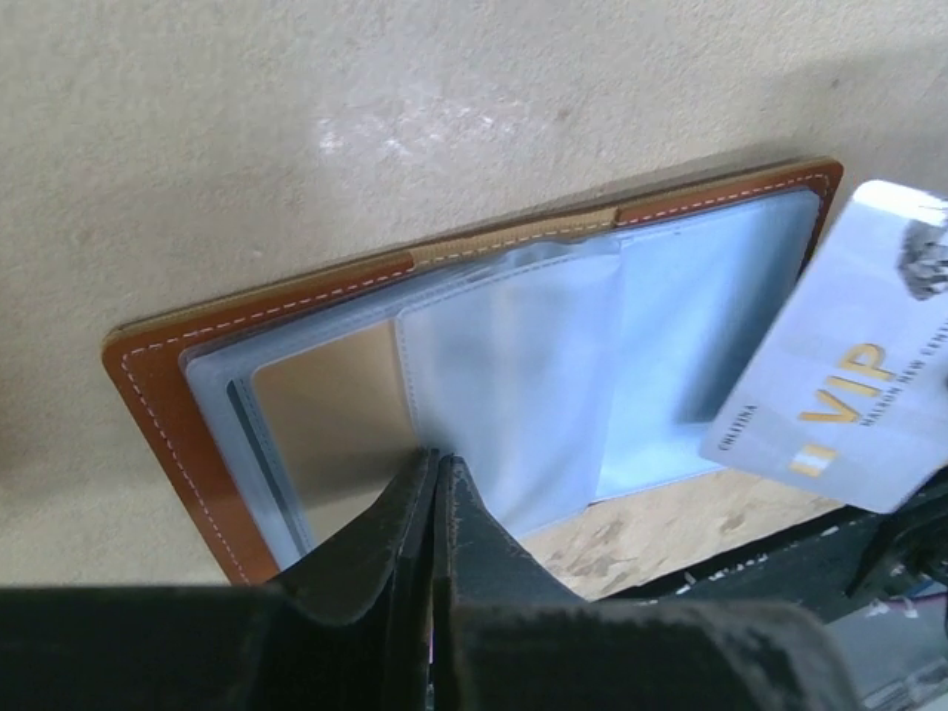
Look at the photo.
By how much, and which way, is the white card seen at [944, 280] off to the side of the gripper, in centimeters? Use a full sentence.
The left/right displacement of the white card seen at [944, 280] relative to the tool tip is 10.3 cm to the right.
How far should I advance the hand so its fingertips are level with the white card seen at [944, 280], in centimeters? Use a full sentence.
Along the tool axis, the white card seen at [944, 280] sits beyond the tool tip by 1.6 cm.
